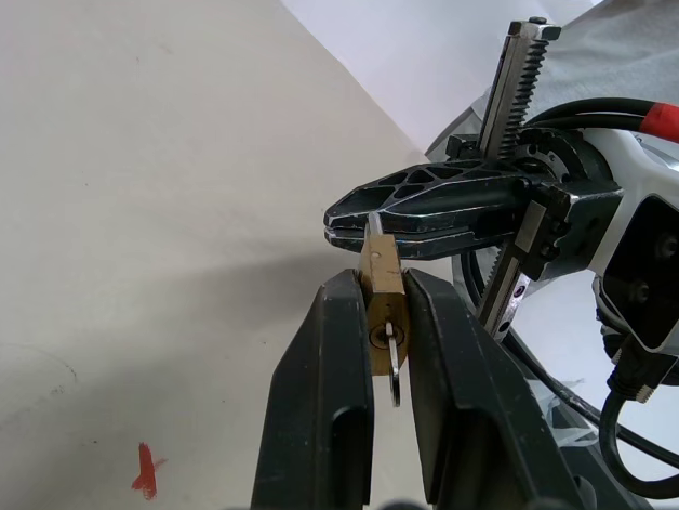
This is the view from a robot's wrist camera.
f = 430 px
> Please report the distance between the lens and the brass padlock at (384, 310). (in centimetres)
Approximately 8.8 centimetres.
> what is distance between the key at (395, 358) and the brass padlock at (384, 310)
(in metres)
Approximately 0.011 metres.
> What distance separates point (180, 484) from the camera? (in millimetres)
Approximately 135 millimetres.
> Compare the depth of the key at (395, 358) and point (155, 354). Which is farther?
Point (155, 354).
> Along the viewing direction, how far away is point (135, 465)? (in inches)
Approximately 5.1 inches.
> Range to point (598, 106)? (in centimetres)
Approximately 15.4 centimetres.
